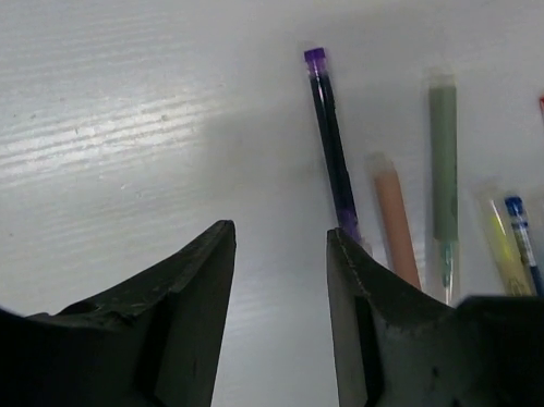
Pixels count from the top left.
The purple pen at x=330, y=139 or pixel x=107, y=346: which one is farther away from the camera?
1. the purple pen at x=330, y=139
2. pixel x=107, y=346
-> 1.
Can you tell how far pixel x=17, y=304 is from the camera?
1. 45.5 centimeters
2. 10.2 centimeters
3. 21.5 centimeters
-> 3.
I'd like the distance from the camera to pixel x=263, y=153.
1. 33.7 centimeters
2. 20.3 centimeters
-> 2.
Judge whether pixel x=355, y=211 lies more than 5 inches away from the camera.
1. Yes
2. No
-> 1.
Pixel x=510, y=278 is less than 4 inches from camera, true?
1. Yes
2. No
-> 2.
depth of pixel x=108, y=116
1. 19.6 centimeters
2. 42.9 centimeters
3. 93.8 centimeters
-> 1.
